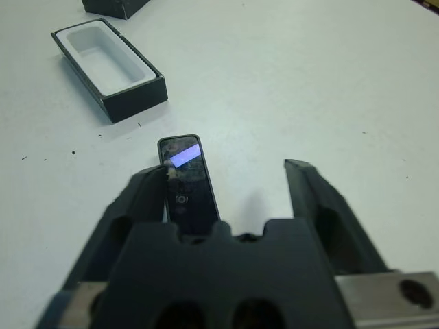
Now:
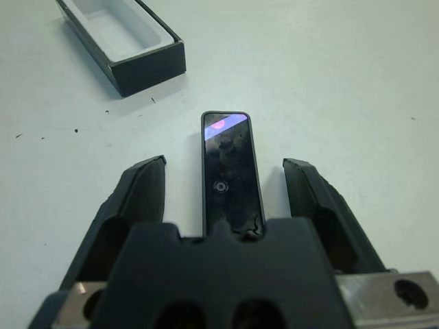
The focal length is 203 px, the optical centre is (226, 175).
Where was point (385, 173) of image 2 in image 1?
hidden
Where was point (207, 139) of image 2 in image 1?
moved
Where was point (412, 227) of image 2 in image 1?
hidden
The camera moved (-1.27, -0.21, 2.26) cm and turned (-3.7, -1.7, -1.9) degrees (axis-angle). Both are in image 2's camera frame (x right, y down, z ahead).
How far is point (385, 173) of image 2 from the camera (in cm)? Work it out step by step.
In image 1: hidden, so can't triangulate
Estimated depth: about 12.5 cm
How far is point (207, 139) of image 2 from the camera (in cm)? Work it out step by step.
In image 1: it moved, so can't triangulate
Estimated depth: about 11.0 cm
